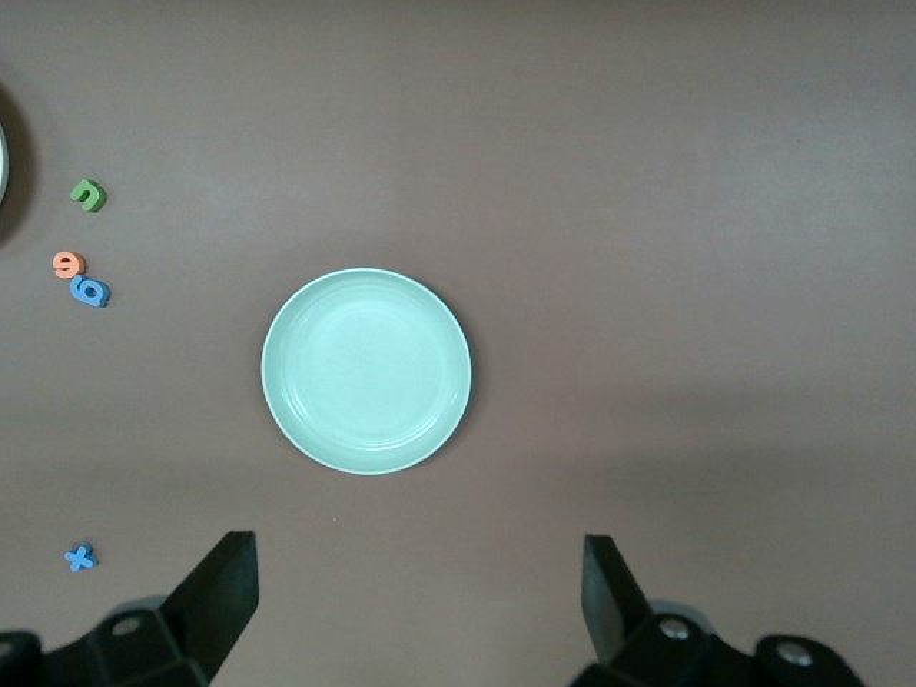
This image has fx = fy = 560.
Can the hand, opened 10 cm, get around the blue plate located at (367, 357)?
no

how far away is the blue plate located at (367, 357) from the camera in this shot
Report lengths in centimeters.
The camera is 54.0 cm from the blue plate located at (367, 357).

